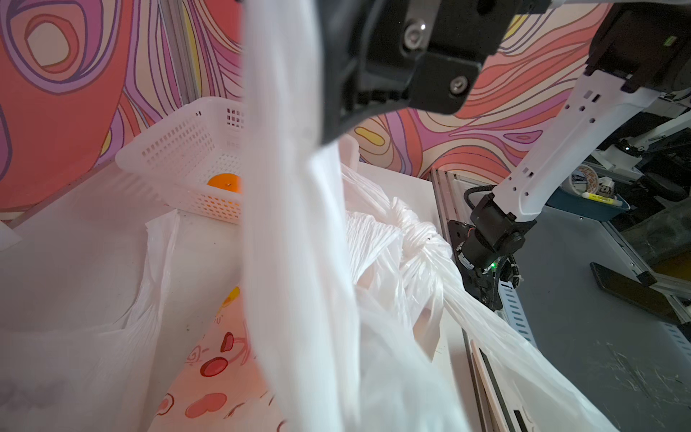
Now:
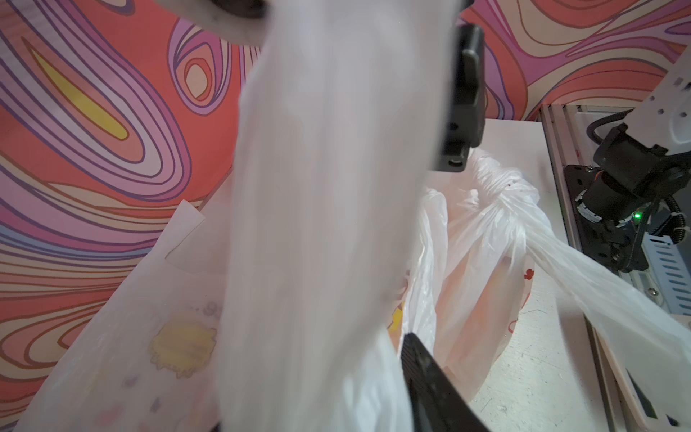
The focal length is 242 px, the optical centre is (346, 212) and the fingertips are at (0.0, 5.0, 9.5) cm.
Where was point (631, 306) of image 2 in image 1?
[531, 360]
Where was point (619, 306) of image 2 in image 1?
[524, 361]
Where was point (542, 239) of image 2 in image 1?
[456, 292]
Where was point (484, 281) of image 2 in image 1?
[409, 332]
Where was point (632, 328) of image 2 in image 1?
[535, 385]
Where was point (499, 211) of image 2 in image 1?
[422, 264]
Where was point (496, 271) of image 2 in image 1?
[418, 323]
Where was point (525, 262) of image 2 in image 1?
[442, 315]
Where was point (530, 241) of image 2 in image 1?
[446, 294]
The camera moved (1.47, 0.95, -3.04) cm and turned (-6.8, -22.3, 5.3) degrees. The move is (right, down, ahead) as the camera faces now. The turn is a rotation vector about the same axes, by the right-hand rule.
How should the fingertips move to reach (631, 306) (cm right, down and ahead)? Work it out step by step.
Same point in image 1: (531, 360)
Lens distortion: small
With the camera's turn undone = (531, 360) rotated by (6.8, 22.3, -5.3) degrees = (751, 361)
Disparity in x = 751 - 631 = 120 px
Pixels from centre = 751 - 346 = 405 px
Depth = (focal length * move right - pixels from centre * move ahead) / disparity = (242 * 1.47 - 405 * (-3.04)) / 120 = (355.74 - (-1231.2)) / 120 = 1586.94 / 120 = 13.2 cm
Right of the camera ~ 15.6 cm
Down from the camera ~ 4.8 cm
Offset = (right, down, depth) - fingertips = (15.6, 4.8, 13.2) - (0.0, 5.0, 9.5) = (15.6, -0.2, 3.7) cm
Between the fingers? no
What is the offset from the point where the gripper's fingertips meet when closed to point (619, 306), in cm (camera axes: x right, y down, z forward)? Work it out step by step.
Same point in image 1: (524, 361)
Lens distortion: small
With the camera's turn undone = (524, 361) rotated by (6.8, 22.3, -5.3) degrees = (735, 360)
Disparity in x = 735 - 619 = 116 px
Pixels from centre = 735 - 346 = 389 px
Depth = (focal length * move right - pixels from centre * move ahead) / disparity = (242 * 1.47 - 389 * (-3.04)) / 116 = (355.74 - (-1182.56)) / 116 = 1538.3 / 116 = 13.3 cm
Right of the camera ~ 15.1 cm
Down from the camera ~ 4.9 cm
Offset = (right, down, depth) - fingertips = (15.1, 4.9, 13.3) - (0.0, 5.0, 9.5) = (15.1, -0.1, 3.8) cm
Between the fingers? no
